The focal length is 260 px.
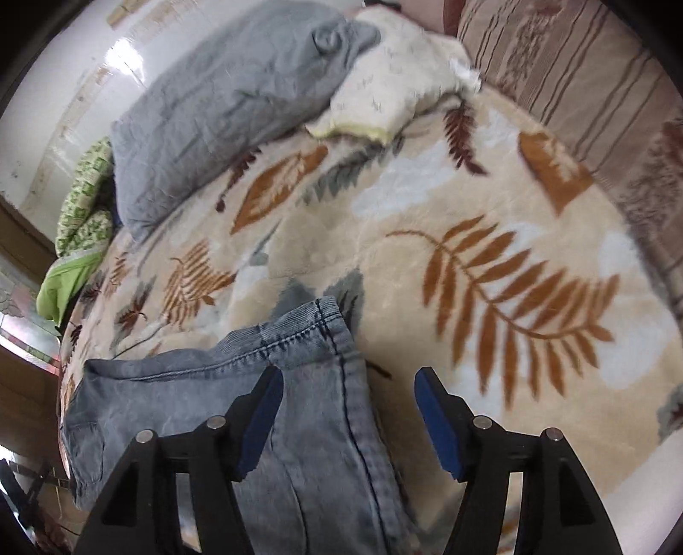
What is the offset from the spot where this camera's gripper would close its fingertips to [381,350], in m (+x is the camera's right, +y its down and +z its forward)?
(0.023, -0.003, 0.042)

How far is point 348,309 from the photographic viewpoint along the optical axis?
0.195 meters

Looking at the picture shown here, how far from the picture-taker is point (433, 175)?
0.735ft

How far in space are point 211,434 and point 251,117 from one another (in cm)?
44.1

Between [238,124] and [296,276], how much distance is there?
12.58 inches

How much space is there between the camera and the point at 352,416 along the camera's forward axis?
141 millimetres

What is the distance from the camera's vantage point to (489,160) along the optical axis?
0.203 meters

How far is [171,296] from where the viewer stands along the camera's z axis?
1.006 ft

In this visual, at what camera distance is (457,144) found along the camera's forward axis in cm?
23.3

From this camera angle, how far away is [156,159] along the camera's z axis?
35.3cm

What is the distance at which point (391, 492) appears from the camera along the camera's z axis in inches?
4.31

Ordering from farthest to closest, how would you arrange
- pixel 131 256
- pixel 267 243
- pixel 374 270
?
pixel 131 256 → pixel 267 243 → pixel 374 270

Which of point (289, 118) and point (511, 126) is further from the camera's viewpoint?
point (289, 118)

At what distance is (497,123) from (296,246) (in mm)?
284

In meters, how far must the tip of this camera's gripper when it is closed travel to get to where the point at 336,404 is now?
0.032

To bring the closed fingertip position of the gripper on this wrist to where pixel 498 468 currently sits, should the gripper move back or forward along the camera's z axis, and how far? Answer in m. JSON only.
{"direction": "back", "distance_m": 0.077}

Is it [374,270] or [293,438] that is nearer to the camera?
[293,438]

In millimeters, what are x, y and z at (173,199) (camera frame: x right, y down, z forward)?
(-351, -207, 422)

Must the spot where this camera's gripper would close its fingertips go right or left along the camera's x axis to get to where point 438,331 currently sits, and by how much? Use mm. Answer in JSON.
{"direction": "right", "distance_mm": 59}

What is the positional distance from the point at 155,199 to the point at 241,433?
54.8 cm

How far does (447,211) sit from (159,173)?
1.651 ft

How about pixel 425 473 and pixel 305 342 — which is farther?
pixel 305 342

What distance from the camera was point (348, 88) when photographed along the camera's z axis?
0.279 meters

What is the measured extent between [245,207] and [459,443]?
35.8 centimetres

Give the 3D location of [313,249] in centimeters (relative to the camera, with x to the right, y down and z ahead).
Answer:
(-2.9, -4.7, 23.7)

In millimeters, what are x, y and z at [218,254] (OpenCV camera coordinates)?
(-161, -58, 300)

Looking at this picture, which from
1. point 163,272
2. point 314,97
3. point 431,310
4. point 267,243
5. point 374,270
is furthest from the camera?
point 163,272
